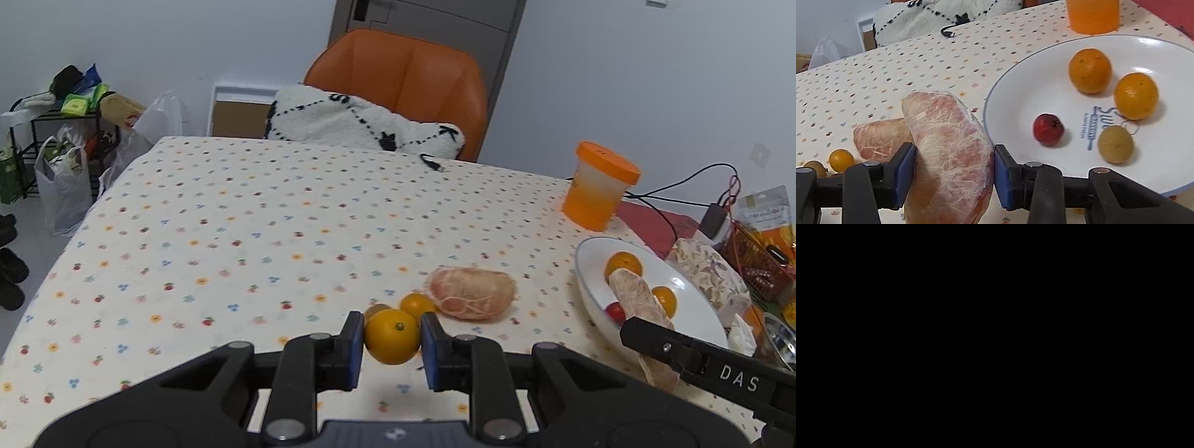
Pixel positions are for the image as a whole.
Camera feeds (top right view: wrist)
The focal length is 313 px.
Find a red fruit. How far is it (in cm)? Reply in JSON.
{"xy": [1048, 128], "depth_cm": 22.4}
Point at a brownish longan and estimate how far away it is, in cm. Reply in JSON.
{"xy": [1115, 145], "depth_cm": 18.8}
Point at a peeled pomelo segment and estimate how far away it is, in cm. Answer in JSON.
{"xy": [948, 158], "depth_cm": 12.5}
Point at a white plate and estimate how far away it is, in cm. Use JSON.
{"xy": [1175, 175], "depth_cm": 15.4}
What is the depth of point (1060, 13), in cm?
47.7
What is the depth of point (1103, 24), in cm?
38.1
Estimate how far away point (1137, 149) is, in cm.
19.9
